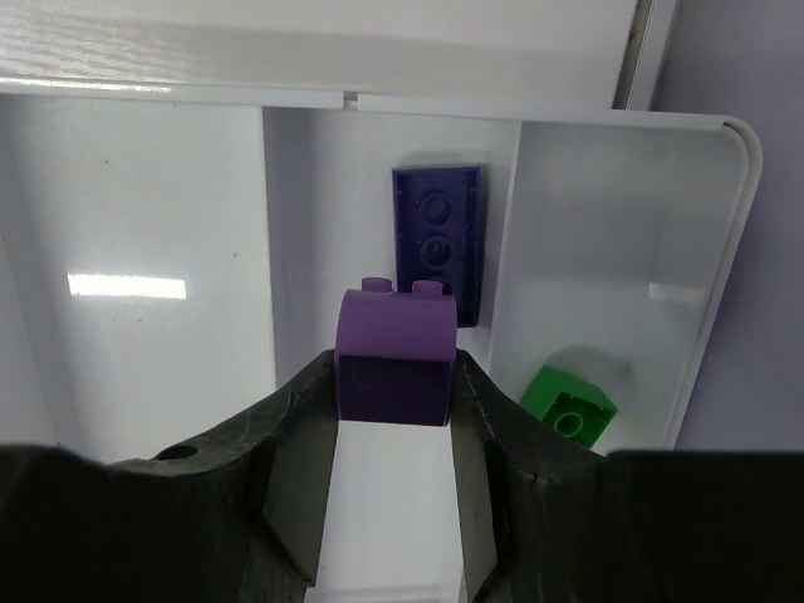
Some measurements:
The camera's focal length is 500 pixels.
### Seen from the camera, does reaching the green brick at pixel (567, 408) from its left put the hand between the purple lego at pixel (396, 339) and the green brick at pixel (567, 408)?
a. no b. yes
b

### To set a cup down right next to the green brick at pixel (567, 408), which side of the image should it go on, left or right?
a. left b. right
b

### To tow the white container at pixel (740, 151) toward the nearer side edge of the picture, do you pull it left?
a. no b. yes
a

